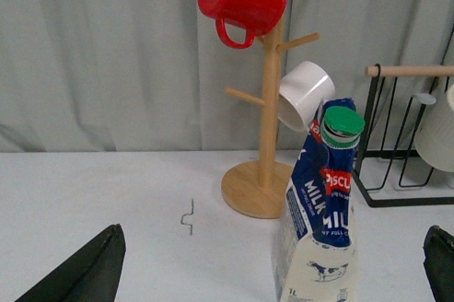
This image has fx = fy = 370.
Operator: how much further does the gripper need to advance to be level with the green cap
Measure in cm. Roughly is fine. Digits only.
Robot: 16
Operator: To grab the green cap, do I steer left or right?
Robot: right
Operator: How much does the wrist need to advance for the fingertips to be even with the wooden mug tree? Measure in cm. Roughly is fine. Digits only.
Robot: 34
